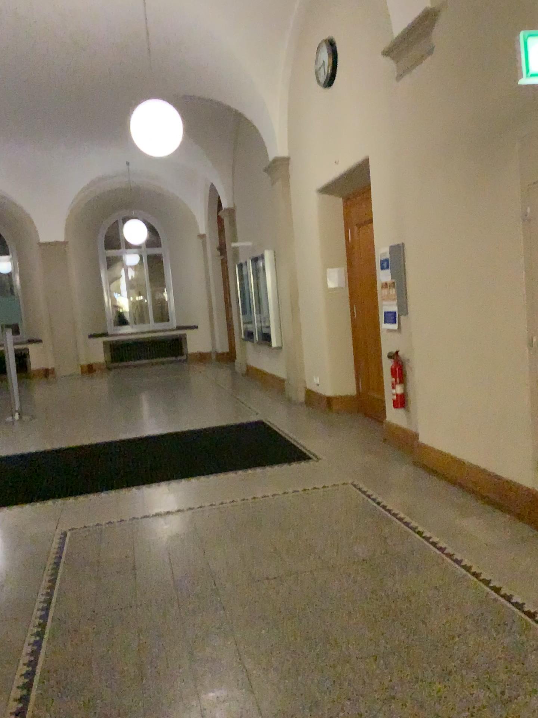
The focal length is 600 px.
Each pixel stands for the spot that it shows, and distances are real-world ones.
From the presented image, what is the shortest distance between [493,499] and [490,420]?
498mm

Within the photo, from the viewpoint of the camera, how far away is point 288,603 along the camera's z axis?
2.80m

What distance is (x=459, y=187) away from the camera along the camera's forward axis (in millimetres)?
3893

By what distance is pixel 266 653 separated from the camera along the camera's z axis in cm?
242

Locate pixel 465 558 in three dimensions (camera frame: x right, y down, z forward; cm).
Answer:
(103, 108, 312)

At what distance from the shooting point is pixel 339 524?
3717 mm

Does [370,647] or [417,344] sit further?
[417,344]

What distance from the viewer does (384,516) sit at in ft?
12.4

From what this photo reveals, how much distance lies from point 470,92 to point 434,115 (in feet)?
1.48

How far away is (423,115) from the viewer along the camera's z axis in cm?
424

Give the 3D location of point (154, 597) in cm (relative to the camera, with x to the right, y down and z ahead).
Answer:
(-56, 122, 295)

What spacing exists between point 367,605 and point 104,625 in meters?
1.21

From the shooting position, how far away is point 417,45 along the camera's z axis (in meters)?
4.20

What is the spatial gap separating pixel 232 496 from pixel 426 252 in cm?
231

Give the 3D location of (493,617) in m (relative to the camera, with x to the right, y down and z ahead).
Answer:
(0.97, 1.14, 2.56)

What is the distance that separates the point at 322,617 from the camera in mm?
2650

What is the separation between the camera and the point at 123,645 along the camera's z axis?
8.41ft

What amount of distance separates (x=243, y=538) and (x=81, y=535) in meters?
1.07

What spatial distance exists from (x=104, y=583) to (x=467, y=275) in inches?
113
